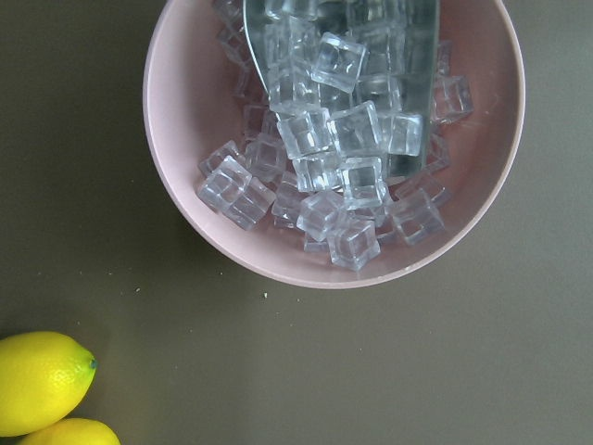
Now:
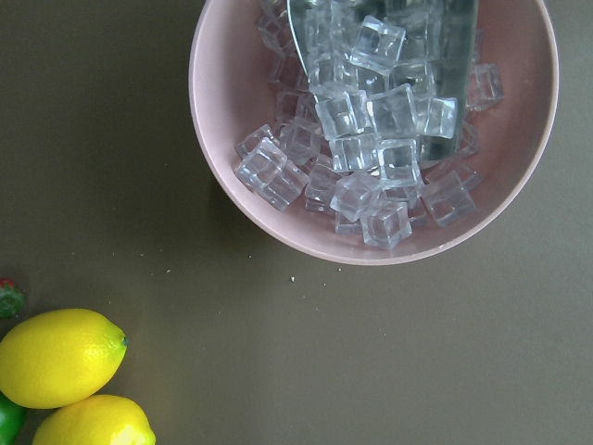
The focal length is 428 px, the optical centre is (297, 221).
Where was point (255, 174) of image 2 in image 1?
[218, 194]
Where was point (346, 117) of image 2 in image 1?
[308, 135]
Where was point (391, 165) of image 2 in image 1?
[356, 184]
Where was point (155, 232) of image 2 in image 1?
[123, 250]
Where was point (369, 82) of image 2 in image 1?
[333, 98]
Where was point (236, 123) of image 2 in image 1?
[200, 140]
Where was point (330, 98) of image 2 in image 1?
[293, 116]
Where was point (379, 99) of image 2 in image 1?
[341, 118]
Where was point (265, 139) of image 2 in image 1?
[228, 158]
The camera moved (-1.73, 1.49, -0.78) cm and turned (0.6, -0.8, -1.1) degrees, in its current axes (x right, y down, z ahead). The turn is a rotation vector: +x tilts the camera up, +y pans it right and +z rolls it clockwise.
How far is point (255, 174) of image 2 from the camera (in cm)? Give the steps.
In image 1: (218, 194)
Lens distortion: small
Corrected for the turn = (218, 194) rotated by (-0.6, 0.8, 1.1) degrees = (225, 197)
Parallax in x = 225 - 255 = -30 px
Pixels from centre = 225 - 297 = -72 px
Depth = (focal length · move right - pixels from centre · move ahead) / parallax = (428 · (-1.73) - (-72) · (-0.78)) / (-30) = (-740.44 - 56.16) / (-30) = -796.6 / (-30) = 26.6 cm
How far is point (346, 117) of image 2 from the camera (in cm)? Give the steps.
In image 1: (308, 135)
Lens distortion: small
Corrected for the turn = (308, 135) rotated by (-0.6, 0.8, 1.1) degrees = (316, 140)
Parallax in x = 316 - 346 = -30 px
Pixels from centre = 316 - 297 = 19 px
Depth = (focal length · move right - pixels from centre · move ahead) / parallax = (428 · (-1.73) - 19 · (-0.78)) / (-30) = (-740.44 - (-14.82)) / (-30) = -725.62 / (-30) = 24.2 cm
